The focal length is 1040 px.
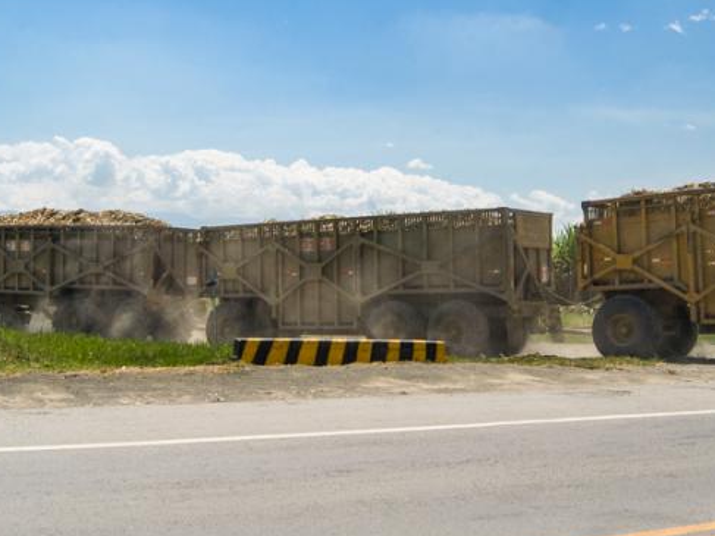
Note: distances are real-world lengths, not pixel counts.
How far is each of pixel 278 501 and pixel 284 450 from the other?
179cm

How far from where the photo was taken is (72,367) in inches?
587

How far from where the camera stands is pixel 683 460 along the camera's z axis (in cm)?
791

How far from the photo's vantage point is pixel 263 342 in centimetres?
1575

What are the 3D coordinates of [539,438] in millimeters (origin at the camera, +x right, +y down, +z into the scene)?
(1576, 1474, 8947)

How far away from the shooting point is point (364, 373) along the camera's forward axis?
46.5 ft

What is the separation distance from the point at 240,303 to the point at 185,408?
13652mm

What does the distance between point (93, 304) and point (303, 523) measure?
2348 centimetres

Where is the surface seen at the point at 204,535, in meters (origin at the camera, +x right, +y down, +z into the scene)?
(-0.83, 1.45, 5.71)

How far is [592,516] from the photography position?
6151 millimetres

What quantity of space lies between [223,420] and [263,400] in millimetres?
1998

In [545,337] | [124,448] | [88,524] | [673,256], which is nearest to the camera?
[88,524]

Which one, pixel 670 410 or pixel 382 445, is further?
pixel 670 410

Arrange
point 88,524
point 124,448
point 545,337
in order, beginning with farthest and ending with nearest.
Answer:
point 545,337 → point 124,448 → point 88,524

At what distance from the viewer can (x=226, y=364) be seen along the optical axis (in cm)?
1529

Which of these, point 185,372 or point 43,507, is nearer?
point 43,507

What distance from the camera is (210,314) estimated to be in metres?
25.3

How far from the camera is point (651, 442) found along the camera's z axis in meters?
8.70

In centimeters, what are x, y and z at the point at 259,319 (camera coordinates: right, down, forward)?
(-231, 121, 2459)

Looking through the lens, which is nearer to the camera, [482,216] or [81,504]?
[81,504]

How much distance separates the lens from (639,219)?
66.3ft

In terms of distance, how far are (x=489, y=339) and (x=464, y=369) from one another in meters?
5.47

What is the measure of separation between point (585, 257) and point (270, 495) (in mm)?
15255
